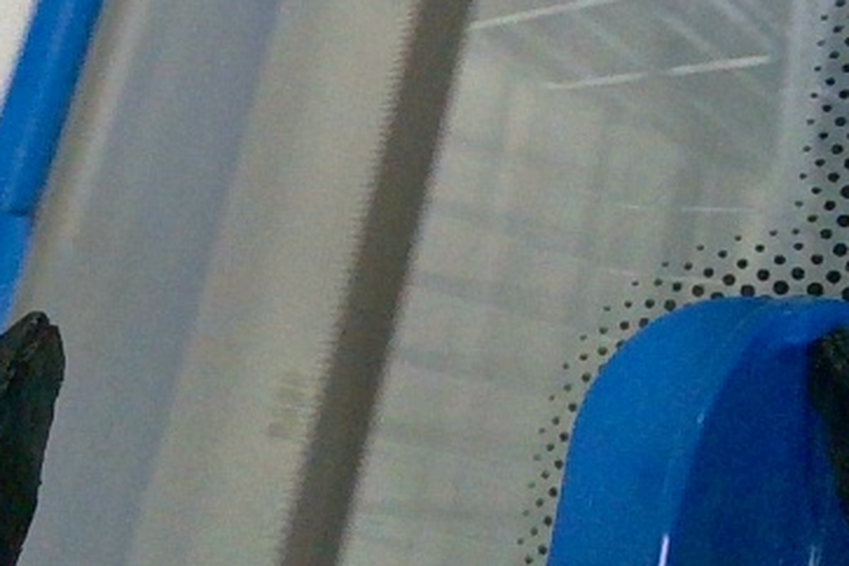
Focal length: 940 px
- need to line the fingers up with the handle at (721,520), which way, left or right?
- Right.
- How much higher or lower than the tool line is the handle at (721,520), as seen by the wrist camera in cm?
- Down by 0.5 cm.
